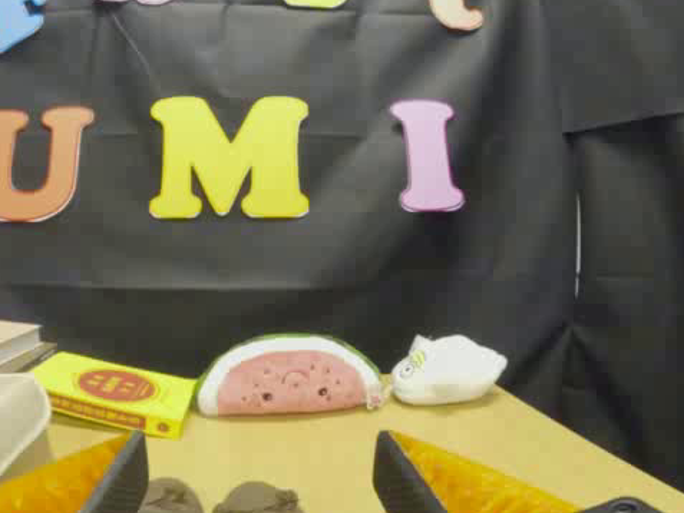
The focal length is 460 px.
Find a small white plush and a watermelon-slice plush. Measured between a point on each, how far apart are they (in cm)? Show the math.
Small white plush: at (446, 371), depth ≈ 67.6 cm
Watermelon-slice plush: at (290, 374), depth ≈ 68.5 cm
Offset in the image plane ≈ 25.1 cm
Depth offset = 68.5 - 67.6 = 0.9 cm
Straight-line distance = √(offset in the image plane² + depth offset²) = √(25.1² + 0.9²) = 25.1 cm
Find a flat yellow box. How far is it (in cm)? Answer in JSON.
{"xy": [112, 391], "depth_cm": 63.7}
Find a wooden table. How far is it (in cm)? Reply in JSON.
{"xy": [350, 453], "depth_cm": 55.9}
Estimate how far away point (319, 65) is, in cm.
105.4
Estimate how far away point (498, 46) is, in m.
1.036
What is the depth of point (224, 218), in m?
1.028
